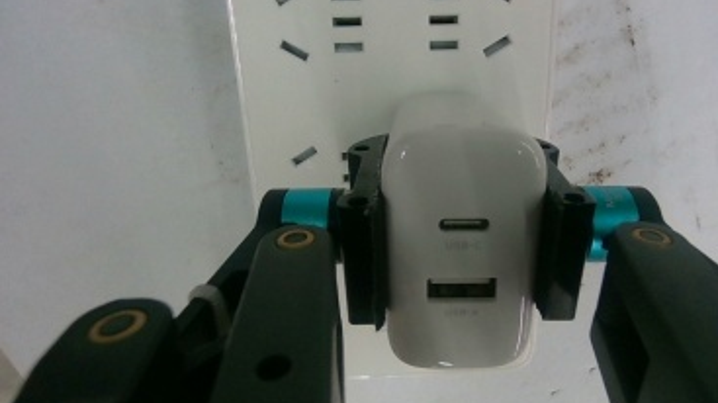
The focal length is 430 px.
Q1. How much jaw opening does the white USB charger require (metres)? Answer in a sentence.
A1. The white USB charger is approximately 0.031 m in width.

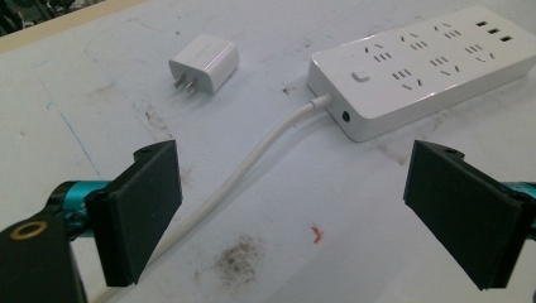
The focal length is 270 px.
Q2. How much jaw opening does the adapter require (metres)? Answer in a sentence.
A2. The adapter is approximately 0.061 m in width.

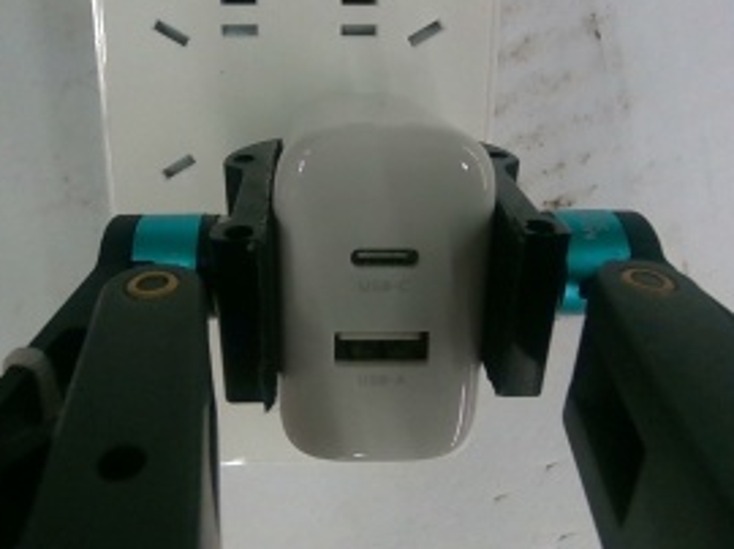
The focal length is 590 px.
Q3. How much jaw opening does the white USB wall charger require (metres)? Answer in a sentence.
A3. The white USB wall charger is approximately 0.032 m in width.

